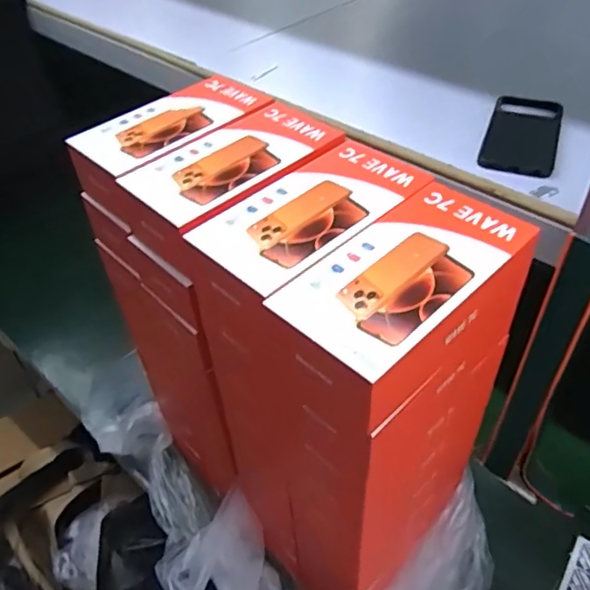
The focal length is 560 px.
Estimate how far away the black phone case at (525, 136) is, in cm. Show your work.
Opposite edges: (526, 98), (513, 174)
Real size ≈ 9.0 cm
Apparent size = sqrt((526 - 513)^2 + (174 - 98)^2) = 77 px
Distance from the camera = focal length * real size / apparent size = 560 * 9.0 / 77 = 65.5 cm
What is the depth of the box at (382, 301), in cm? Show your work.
Opposite edges: (313, 388), (538, 228)
Real size ≈ 19.0 cm
Apparent size = sqrt((538 - 313)^2 + (388 - 228)^2) = 276 px
Distance from the camera = focal length * real size / apparent size = 560 * 19.0 / 276 = 38.6 cm
